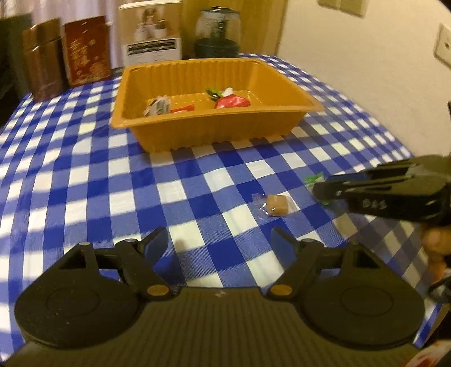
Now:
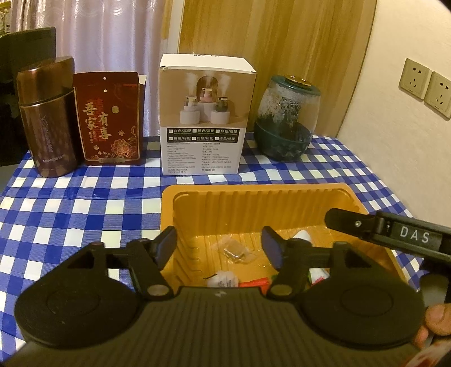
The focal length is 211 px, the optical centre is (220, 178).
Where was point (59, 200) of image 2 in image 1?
[53, 108]
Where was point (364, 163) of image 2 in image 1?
[301, 70]
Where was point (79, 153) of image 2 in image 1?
[66, 80]
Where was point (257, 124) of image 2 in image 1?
[196, 42]
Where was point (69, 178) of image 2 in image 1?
[59, 97]
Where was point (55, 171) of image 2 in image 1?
[49, 94]
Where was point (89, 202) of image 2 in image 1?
[75, 102]
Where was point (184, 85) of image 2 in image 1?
[136, 16]
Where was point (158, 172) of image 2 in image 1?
hidden
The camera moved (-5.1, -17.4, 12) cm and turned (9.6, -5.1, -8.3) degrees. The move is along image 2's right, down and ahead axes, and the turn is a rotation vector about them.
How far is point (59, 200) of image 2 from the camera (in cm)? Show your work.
Match in image 1: (53, 108)
Lens distortion: too large to triangulate
Depth by eye ≈ 25.9 cm
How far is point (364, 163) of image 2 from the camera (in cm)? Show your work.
Match in image 1: (301, 70)
Lens distortion: too large to triangulate
Depth by eye ≈ 51.1 cm
